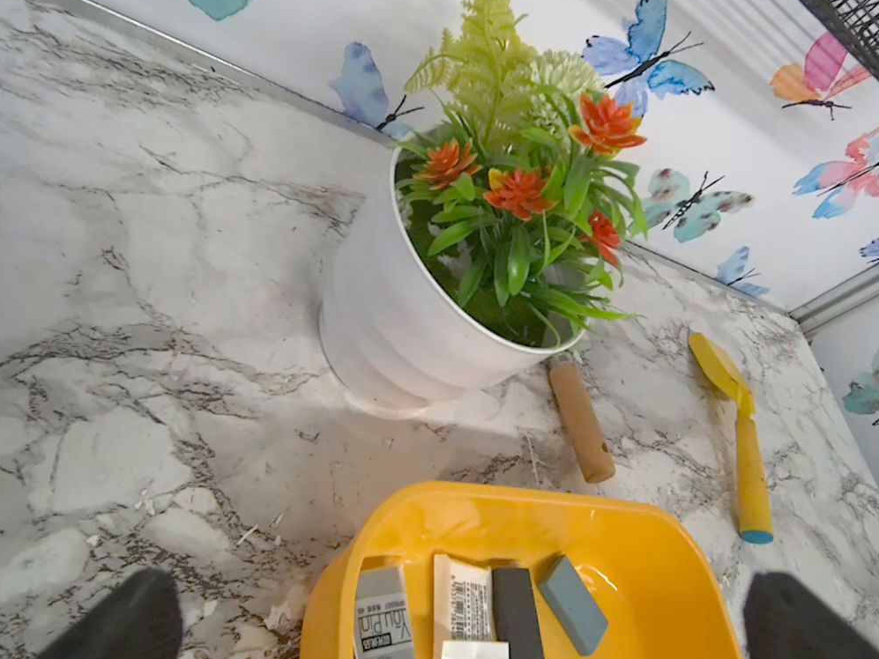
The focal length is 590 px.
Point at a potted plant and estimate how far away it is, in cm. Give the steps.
Pixel: (475, 268)
Edge pixels: (391, 157), (617, 250)
Size in pixels = sqrt((617 - 391)**2 + (250 - 157)**2) = 244 px
True size ~ 11.6 cm
Depth = focal length * true size / size in pixels = 590 * 11.6 / 244 = 28.0 cm
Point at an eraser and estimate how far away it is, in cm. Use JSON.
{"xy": [581, 617], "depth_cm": 33.9}
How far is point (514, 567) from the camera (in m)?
0.335
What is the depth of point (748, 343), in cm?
70.8
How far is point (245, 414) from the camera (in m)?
0.298
